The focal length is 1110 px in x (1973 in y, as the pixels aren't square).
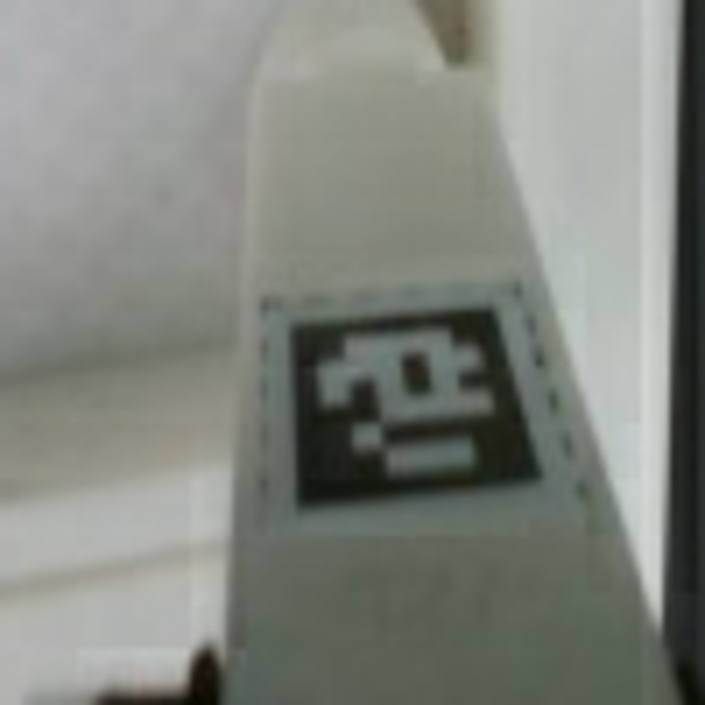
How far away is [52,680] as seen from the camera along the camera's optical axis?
17.0 centimetres

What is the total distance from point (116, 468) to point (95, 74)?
36 millimetres

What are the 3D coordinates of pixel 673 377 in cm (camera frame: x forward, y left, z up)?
(20.5, -5.9, -0.3)

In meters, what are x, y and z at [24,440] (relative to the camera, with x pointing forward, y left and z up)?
(0.176, 0.051, -0.008)

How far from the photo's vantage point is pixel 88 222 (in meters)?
0.183

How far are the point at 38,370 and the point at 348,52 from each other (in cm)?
6.2

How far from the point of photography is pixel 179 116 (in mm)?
180

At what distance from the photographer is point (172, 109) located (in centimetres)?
18.0

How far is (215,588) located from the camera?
171mm

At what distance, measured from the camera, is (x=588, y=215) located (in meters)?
0.164

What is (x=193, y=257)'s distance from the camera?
0.187m

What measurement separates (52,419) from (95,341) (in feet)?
0.039

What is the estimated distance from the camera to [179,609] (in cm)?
17.1

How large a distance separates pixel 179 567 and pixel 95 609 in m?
0.013

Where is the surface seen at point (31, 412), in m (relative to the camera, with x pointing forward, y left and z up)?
(0.182, 0.052, -0.005)

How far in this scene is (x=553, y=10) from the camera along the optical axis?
0.157 meters
